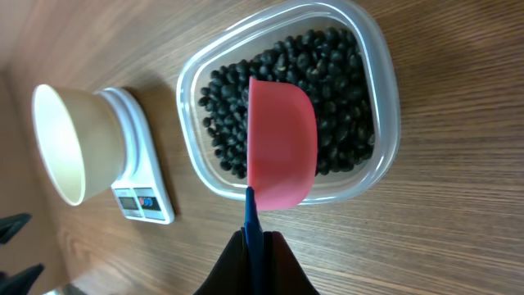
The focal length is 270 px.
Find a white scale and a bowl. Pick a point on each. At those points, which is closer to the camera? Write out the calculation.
White scale: pixel (139, 188), depth ≈ 41.2 cm
Bowl: pixel (293, 16), depth ≈ 15.1 cm
Compare the depths: 15.1 < 41.2
Answer: bowl
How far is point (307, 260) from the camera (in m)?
0.269
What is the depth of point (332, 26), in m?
0.159
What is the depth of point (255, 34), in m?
0.170
